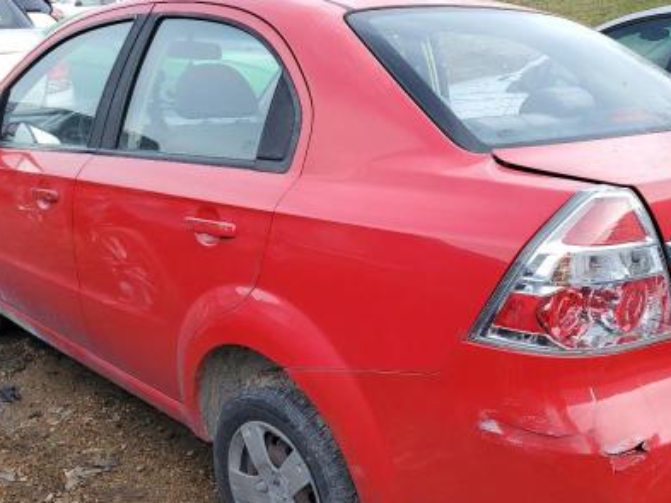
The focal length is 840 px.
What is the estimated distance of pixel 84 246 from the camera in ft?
9.69

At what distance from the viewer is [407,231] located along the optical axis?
182 centimetres

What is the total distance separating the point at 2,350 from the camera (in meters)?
4.26

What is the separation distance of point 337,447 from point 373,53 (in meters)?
1.00

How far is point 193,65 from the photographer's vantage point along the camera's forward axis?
274 cm

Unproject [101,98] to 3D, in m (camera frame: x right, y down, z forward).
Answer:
(-0.80, -0.53, 3.03)

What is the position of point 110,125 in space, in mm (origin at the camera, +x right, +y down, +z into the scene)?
(-755, -423, 2946)

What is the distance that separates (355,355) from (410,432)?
8.5 inches

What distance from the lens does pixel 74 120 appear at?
10.5 ft

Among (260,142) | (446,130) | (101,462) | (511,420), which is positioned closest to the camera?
(511,420)

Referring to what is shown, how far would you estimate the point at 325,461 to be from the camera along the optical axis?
205 centimetres

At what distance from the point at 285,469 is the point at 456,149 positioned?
3.16ft

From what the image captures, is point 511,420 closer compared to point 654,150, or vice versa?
point 511,420

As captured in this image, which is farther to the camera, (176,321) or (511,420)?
(176,321)

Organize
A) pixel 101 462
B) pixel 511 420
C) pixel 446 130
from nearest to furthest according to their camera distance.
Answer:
pixel 511 420, pixel 446 130, pixel 101 462

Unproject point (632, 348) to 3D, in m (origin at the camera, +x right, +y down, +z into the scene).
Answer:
(0.60, 0.19, 1.63)

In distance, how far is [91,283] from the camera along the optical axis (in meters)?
2.98

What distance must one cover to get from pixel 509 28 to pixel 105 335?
1.72 metres

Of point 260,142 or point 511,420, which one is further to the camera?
point 260,142

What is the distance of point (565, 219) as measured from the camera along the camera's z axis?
161 cm

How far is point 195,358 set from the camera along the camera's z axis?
97.0 inches

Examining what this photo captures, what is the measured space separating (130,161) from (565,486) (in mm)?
1777

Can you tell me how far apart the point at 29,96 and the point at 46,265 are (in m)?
0.76
